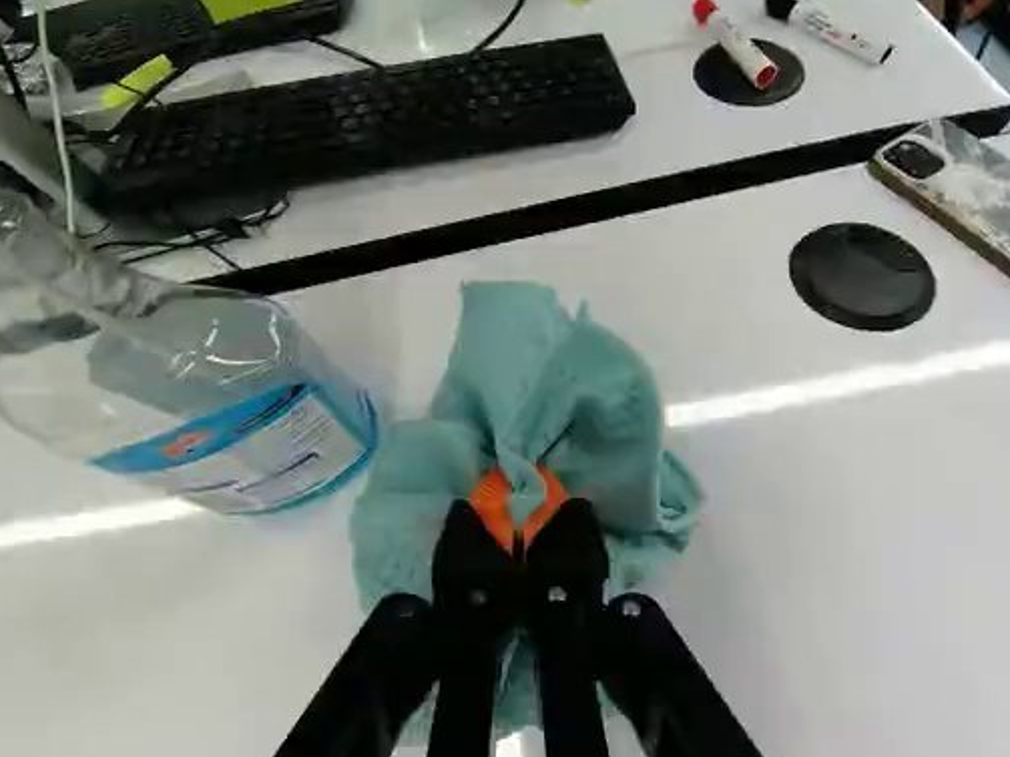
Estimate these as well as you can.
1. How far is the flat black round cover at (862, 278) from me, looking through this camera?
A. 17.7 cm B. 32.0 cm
B. 32.0 cm
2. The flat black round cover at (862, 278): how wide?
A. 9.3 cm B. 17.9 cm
A. 9.3 cm
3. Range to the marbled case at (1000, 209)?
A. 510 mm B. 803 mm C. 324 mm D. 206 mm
C. 324 mm
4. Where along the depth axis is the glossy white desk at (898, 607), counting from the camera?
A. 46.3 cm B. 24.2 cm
B. 24.2 cm
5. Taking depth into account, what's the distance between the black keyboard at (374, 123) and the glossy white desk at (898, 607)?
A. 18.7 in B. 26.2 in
A. 18.7 in
